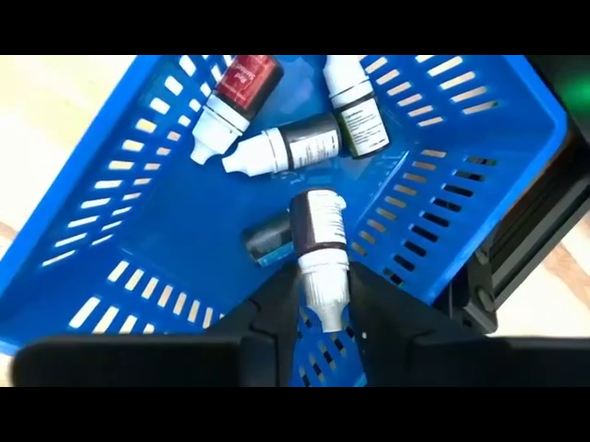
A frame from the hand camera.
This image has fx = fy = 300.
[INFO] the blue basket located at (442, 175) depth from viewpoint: 12.5 centimetres.
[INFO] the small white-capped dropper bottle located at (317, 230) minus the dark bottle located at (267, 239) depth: -2.9 centimetres.
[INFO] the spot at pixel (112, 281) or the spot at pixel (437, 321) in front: The spot at pixel (437, 321).
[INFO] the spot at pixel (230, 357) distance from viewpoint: 3.5 centimetres.
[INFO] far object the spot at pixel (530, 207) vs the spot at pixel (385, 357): The spot at pixel (530, 207).
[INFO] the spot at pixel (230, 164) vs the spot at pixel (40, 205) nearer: The spot at pixel (40, 205).
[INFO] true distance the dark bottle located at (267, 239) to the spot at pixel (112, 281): 6.3 centimetres.
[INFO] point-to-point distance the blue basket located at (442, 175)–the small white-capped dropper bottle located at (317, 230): 6.5 centimetres.
